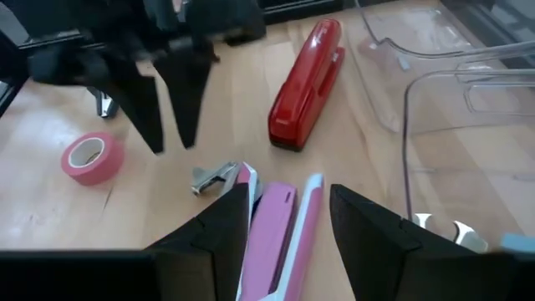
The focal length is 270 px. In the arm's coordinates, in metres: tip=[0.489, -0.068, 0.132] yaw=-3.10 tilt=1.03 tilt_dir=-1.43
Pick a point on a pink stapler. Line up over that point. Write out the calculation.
Pink stapler: at (281, 234)
Going straight down, the gripper lands at: (307, 269)
Offset right in the picture ≈ -0.018 m
Offset up in the picture ≈ 0.026 m
Picture right, in the arm's axes = (cos(yaw), sin(yaw)) = (cos(-3.10), sin(-3.10)) = (-0.999, -0.042)
Picture up, in the arm's axes = (-sin(yaw), cos(yaw)) = (0.042, -0.999)
Move = offset right * picture right + offset up * picture up = -0.018 * (-0.999, -0.042) + 0.026 * (0.042, -0.999) = (0.019, -0.025) m
Target = tip + move = (0.489, -0.068) + (0.019, -0.025) = (0.508, -0.093) m
Length of the move = sqrt(0.019^2 + (-0.025)^2) = 0.031 m
Lined up before moving (within 0.02 m)? 0.031 >= 0.02, so no
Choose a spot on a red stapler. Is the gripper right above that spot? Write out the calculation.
Red stapler: at (305, 89)
Going straight down, the gripper lands at: (307, 269)
Offset right in the picture ≈ 0.014 m
Offset up in the picture ≈ 0.169 m
Picture right, in the arm's axes = (cos(yaw), sin(yaw)) = (cos(-3.10), sin(-3.10)) = (-0.999, -0.042)
Picture up, in the arm's axes = (-sin(yaw), cos(yaw)) = (0.042, -0.999)
Move = offset right * picture right + offset up * picture up = 0.014 * (-0.999, -0.042) + 0.169 * (0.042, -0.999) = (-0.007, -0.169) m
Target = tip + move = (0.489, -0.068) + (-0.007, -0.169) = (0.482, -0.237) m
Length of the move = sqrt((-0.007)^2 + (-0.169)^2) = 0.169 m
Lined up (within 0.02 m)? 0.169 >= 0.02, so no
